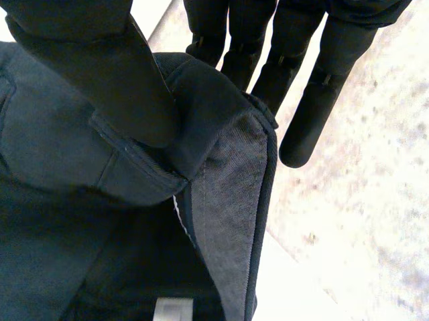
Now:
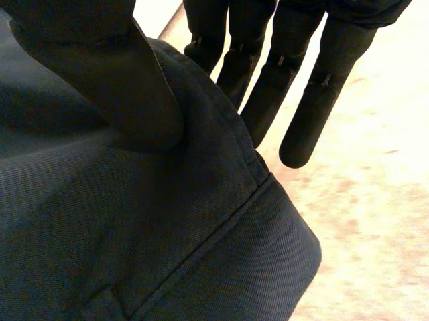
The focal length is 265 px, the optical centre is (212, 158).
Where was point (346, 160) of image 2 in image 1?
[426, 60]
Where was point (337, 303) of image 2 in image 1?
[390, 201]
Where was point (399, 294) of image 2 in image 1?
out of view
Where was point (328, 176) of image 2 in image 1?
[400, 79]
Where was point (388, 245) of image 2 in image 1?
out of view
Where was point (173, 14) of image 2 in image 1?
out of view
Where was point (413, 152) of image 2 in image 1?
out of view
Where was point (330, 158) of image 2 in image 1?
[406, 60]
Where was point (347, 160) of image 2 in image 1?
[426, 60]
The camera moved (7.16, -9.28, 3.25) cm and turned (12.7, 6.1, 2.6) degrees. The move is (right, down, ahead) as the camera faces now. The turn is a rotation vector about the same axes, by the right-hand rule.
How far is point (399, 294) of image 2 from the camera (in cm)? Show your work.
In image 1: out of view, so can't triangulate
Depth ≈ 48.5 cm
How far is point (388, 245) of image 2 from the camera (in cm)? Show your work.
In image 1: out of view, so can't triangulate
Depth ≈ 50.6 cm
